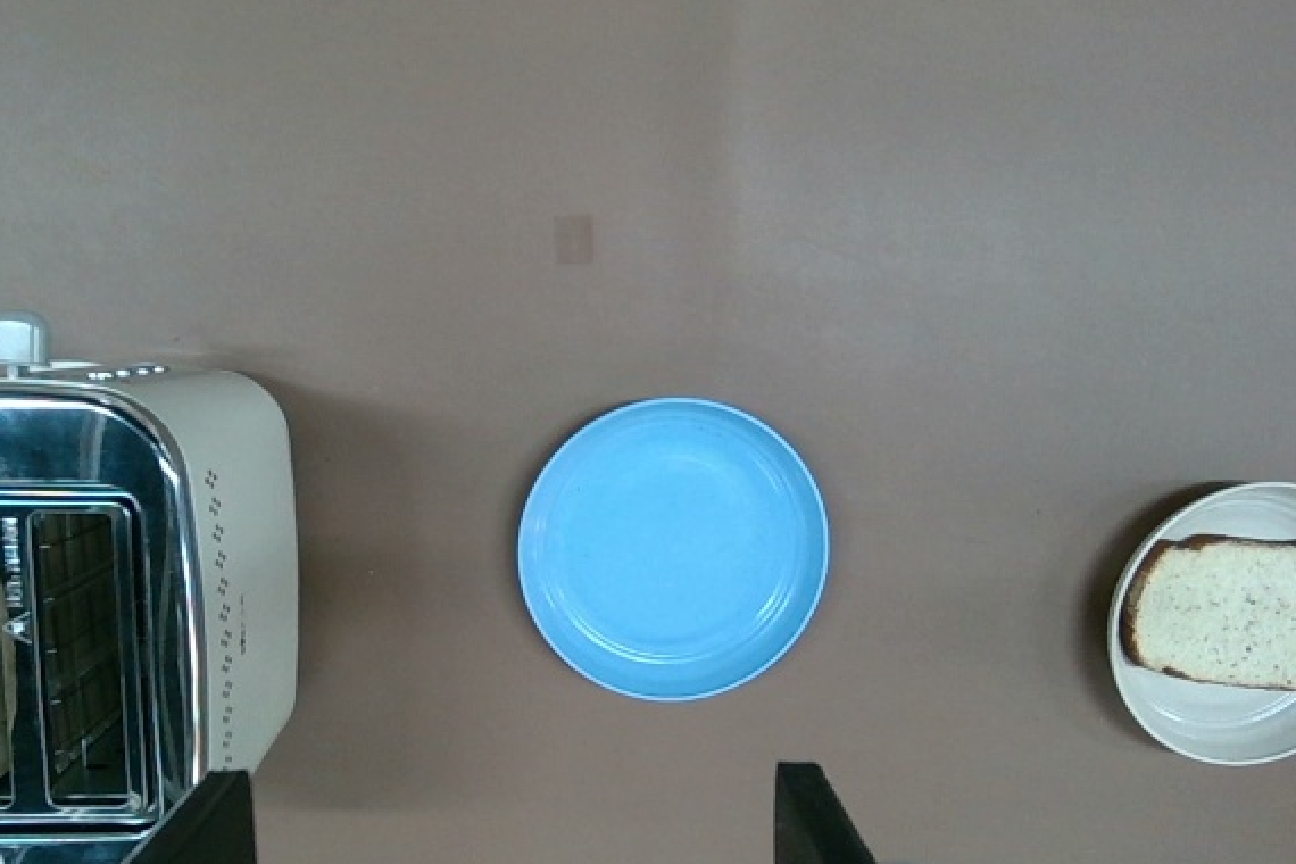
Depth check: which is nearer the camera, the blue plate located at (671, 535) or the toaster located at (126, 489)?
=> toaster
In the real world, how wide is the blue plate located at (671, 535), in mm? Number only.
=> 198
